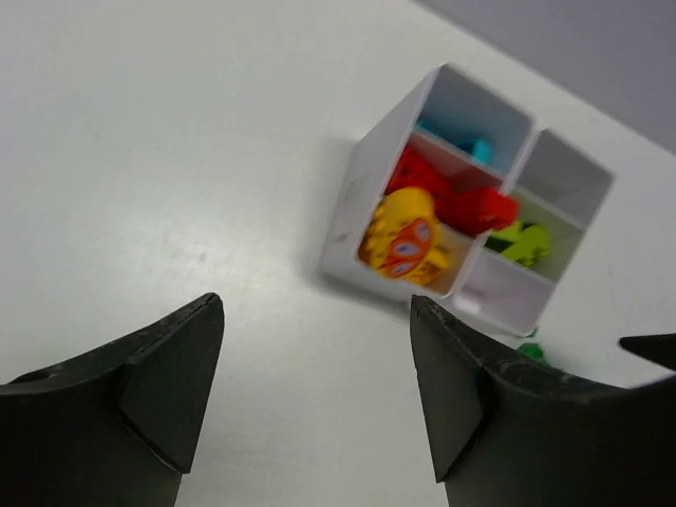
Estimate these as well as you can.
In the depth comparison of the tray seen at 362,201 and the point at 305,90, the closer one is the tray seen at 362,201.
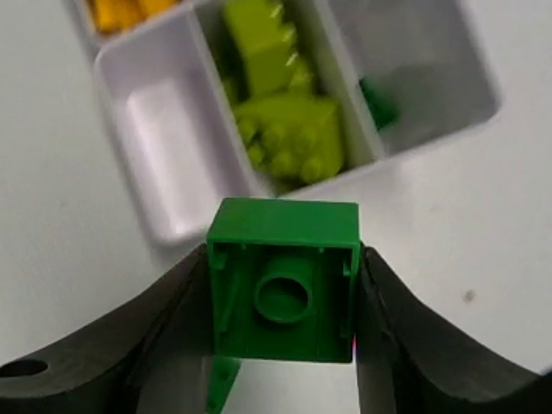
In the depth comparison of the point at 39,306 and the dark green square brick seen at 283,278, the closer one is the dark green square brick seen at 283,278.
